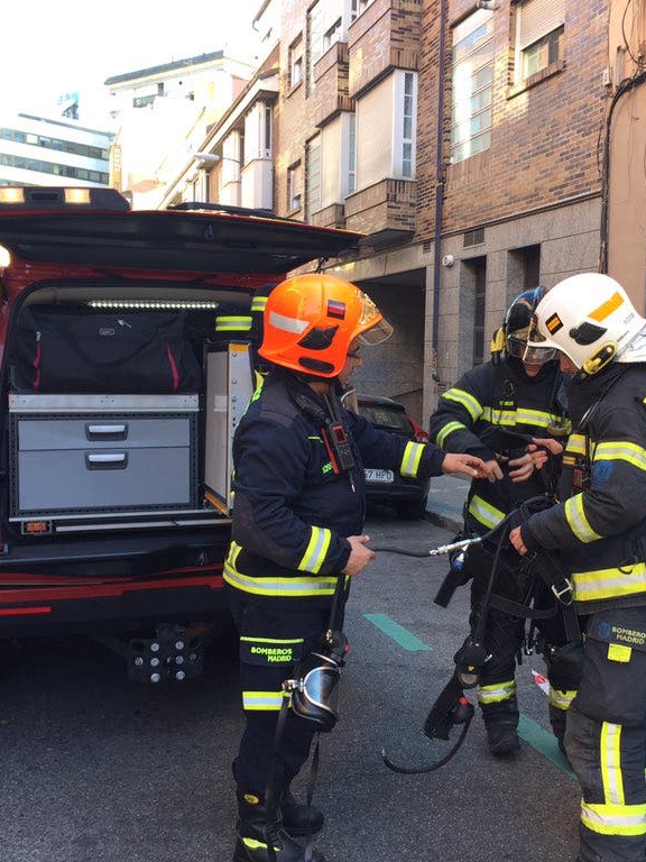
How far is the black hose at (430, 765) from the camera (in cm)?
314.4
